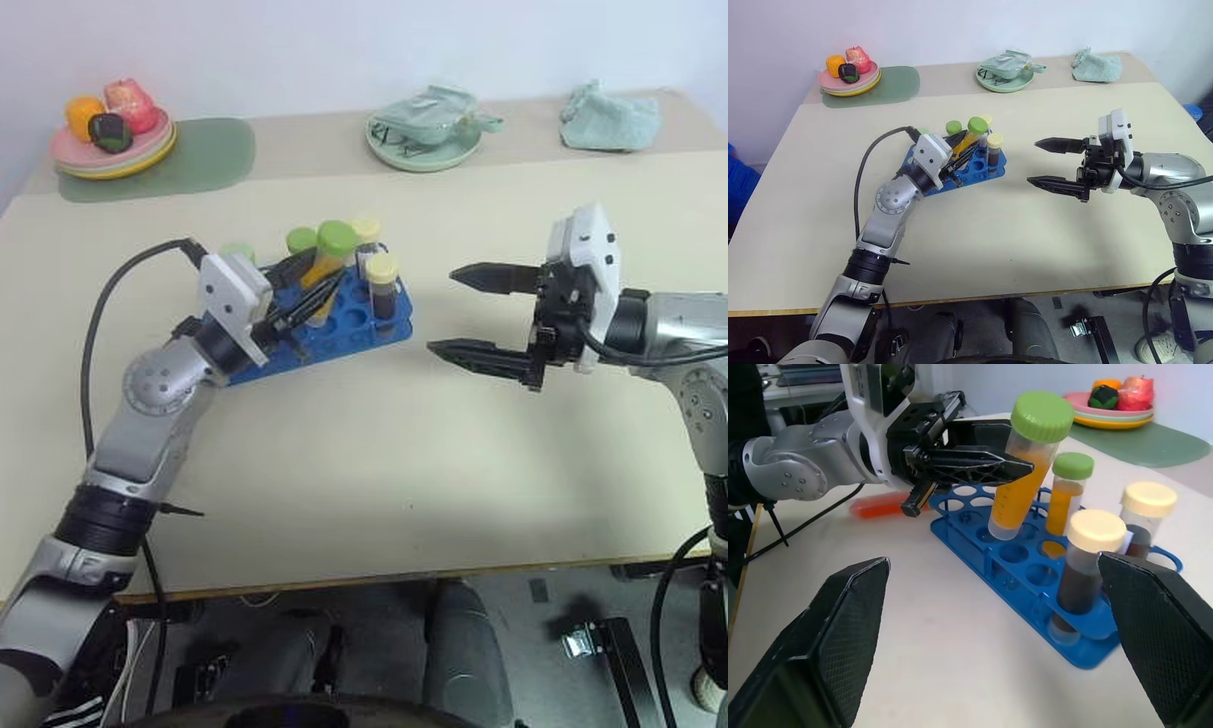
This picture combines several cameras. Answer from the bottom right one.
[request] In terms of depth, which comes first from the camera: the blue rack seen at (x=1031, y=584) or the spot at pixel (x=991, y=715)? Answer in a sentence.
[reply] That's the spot at pixel (x=991, y=715).
[request] Find the depth of the spot at pixel (x=1041, y=478). A rough figure will do. Answer in a sentence.
[reply] That's 0.21 m.
[request] Which of the spot at pixel (x=1034, y=629) and the spot at pixel (x=1022, y=493) is at the greater distance from the camera? Answer in a sentence.
[reply] I think the spot at pixel (x=1034, y=629).
[request] So how far is the spot at pixel (x=1022, y=493) from the blue rack seen at (x=1031, y=584)? A rough figure will do. Tell me briefly.
[reply] Best guess: 0.07 m.
